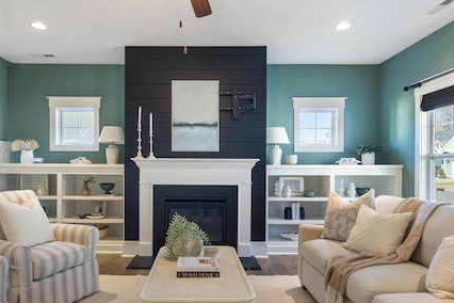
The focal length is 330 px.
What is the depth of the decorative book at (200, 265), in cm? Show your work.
Endpoints: (176, 266), (219, 266)
Actual size ≈ 26.0 cm
Apparent size = 219 - 176 = 43 px
Depth = focal length * actual size / apparent size = 330 * 26.0 / 43 = 199.5 cm
